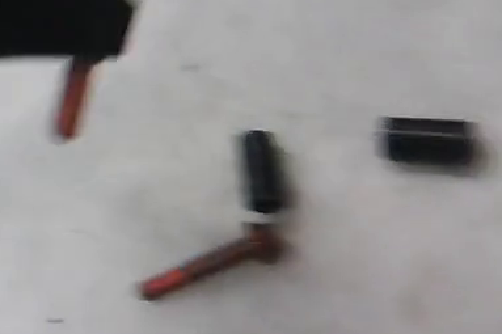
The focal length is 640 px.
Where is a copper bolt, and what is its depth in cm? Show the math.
Location: (262, 244)
Edge pixels: (147, 279), (280, 238)
Apparent span = sqrt((280 - 147)^2 + (279 - 238)^2) = 139 px
True span: about 7.0 cm
Distance = focal length * true span / apparent span = 640 * 7.0 / 139 = 32.2 cm
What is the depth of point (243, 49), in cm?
33.8
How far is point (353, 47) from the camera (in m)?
0.307
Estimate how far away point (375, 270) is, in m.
0.273
